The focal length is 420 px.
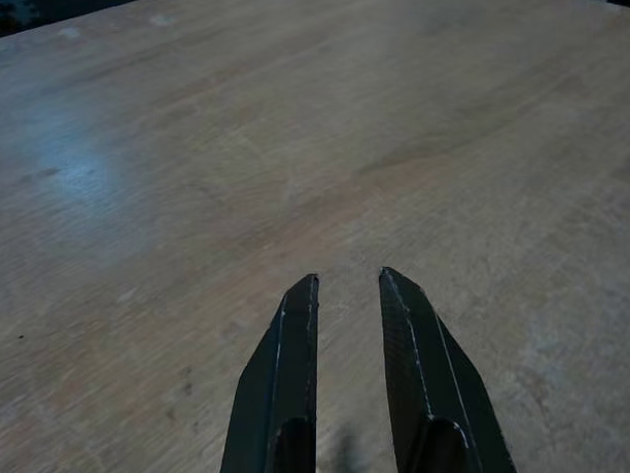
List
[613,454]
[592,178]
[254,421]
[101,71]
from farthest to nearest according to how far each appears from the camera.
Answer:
[101,71], [592,178], [613,454], [254,421]

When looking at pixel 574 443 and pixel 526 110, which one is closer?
pixel 574 443

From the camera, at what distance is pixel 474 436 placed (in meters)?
0.06

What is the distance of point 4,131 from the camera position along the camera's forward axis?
0.938 ft

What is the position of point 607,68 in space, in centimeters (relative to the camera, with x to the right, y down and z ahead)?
(22.3, -12.8, 31.8)

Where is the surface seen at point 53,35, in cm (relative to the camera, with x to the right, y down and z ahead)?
(-24.3, -18.6, 38.8)

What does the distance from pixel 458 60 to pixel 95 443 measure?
340 millimetres

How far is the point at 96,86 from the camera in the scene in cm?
32.7

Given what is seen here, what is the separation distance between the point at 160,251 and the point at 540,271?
0.18 metres

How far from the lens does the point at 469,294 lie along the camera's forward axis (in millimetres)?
187

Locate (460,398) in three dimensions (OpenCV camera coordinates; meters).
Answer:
(0.024, 0.026, 0.068)

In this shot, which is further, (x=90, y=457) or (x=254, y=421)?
(x=90, y=457)

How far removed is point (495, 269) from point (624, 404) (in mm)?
69

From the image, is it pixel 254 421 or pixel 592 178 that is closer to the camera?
pixel 254 421

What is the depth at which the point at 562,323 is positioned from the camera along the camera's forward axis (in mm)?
176

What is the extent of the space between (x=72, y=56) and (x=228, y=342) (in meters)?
0.32

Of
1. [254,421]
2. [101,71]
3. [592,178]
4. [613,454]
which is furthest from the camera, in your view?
[101,71]

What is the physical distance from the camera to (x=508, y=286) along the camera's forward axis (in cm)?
18.9

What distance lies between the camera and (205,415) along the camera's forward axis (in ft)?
0.51

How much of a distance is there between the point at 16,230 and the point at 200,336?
126 mm

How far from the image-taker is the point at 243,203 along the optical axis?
0.23m

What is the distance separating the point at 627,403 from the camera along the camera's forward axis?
0.15 meters

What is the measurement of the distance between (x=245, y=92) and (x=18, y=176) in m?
0.16
